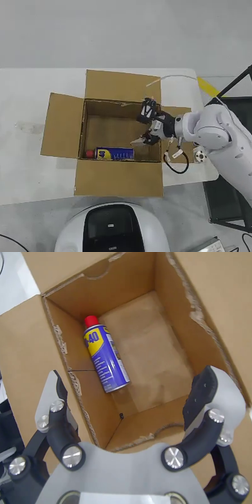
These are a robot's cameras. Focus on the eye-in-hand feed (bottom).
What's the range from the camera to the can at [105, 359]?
12.1 inches
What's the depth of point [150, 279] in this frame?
11.4 inches
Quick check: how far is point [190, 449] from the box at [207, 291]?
8.4 inches
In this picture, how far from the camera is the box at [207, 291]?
6.8 inches
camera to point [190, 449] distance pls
2.4 inches
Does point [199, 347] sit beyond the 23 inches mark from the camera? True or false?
False
